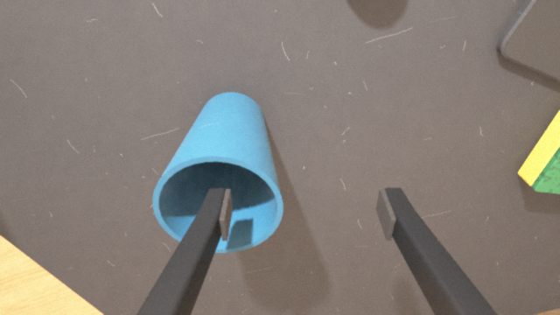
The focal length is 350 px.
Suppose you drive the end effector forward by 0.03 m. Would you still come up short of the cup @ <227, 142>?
no
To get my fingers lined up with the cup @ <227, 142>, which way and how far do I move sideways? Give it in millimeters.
39 mm to the left
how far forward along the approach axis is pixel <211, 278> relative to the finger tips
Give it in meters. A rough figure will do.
0.10 m
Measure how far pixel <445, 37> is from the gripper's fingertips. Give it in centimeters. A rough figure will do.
15 cm
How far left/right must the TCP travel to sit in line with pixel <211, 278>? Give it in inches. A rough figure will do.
3 in to the left
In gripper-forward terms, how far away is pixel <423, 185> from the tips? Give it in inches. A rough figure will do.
4 in
